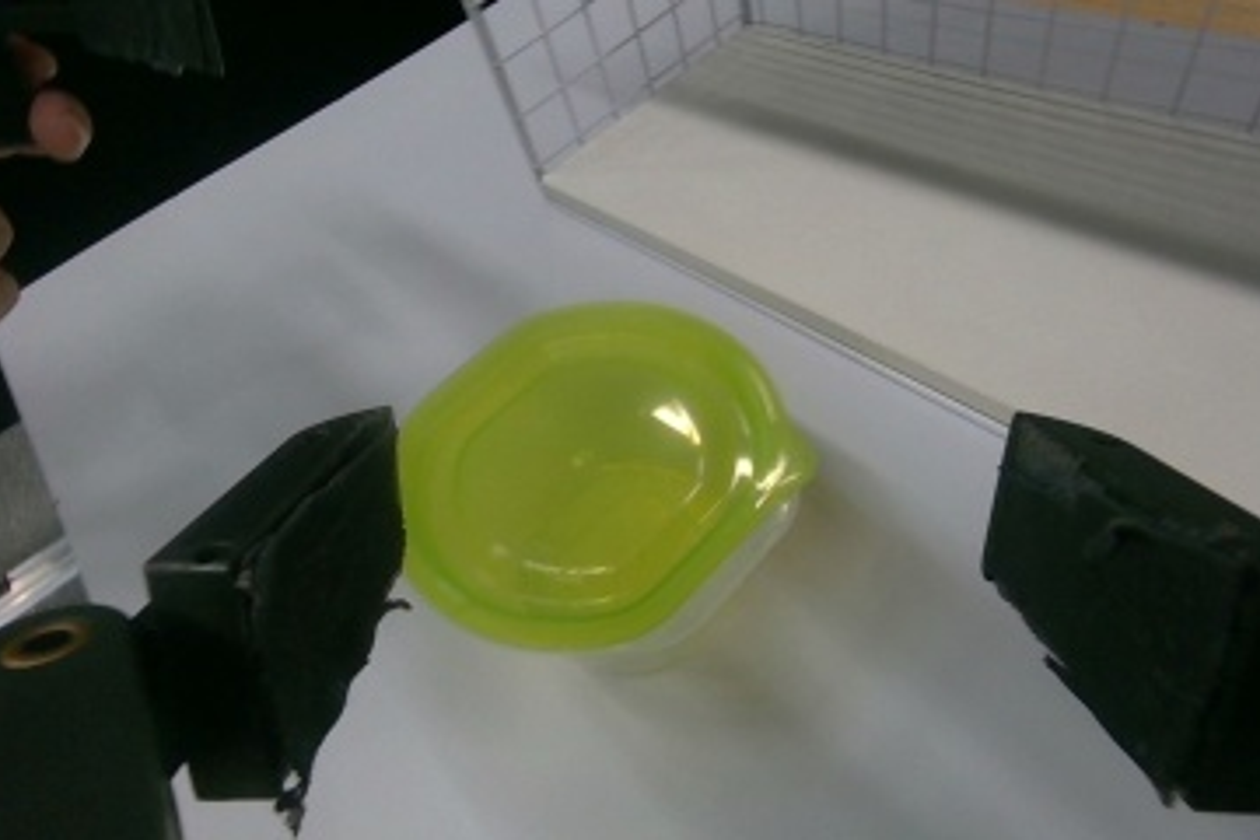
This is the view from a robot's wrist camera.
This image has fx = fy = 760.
Query: I need the width of the lime-green lid at pixel (607, 474). Reply in plain English.
Result: That'd be about 101 millimetres.
Query: For this image, determine the depth of the lime-green lid at pixel (607, 474). Reply in plain English.
Result: Maybe 201 millimetres.
